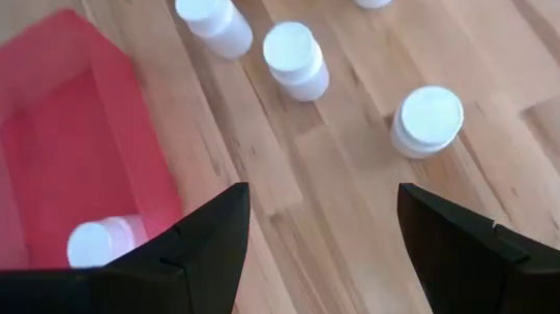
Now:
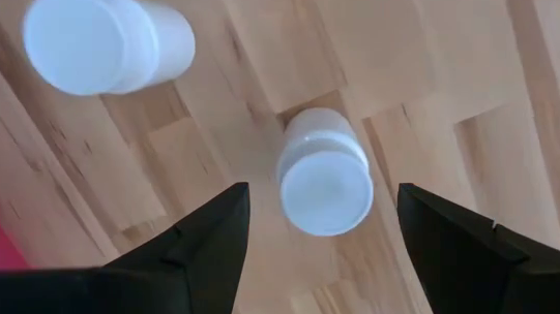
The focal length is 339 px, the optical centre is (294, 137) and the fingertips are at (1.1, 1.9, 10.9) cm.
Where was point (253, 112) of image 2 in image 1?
[368, 118]
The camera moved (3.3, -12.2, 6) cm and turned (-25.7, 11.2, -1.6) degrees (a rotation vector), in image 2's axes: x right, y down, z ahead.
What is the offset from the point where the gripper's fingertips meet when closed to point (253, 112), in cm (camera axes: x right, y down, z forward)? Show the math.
Match in image 1: (368, 118)
Lens distortion: small
With the camera's turn undone = (368, 118) rotated by (25.7, -11.2, 1.6) degrees = (308, -46)
Parallax in y = -46 - 112 = -158 px
Pixels from centre = -46 - 137 = -183 px
Depth = (focal length × move down - pixels from centre × move ahead) / parallax = (339 × (-12.2) - (-183) × 6) / (-158) = (-4135.8 - (-1098)) / (-158) = -3037.8 / (-158) = 19.2 cm
Right of the camera = (x - centre x) × depth / focal length = (253 - 294) × 19.2 / 339 = -2.3 cm
Down from the camera = (y - centre y) × depth / focal length = (112 - 137) × 19.2 / 339 = -1.4 cm
From the fingertips = (right, down, depth) - fingertips = (-2.3, -1.4, 19.2) - (1.1, 1.9, 10.9) = (-3.4, -3.3, 8.3) cm
Between the fingers? no
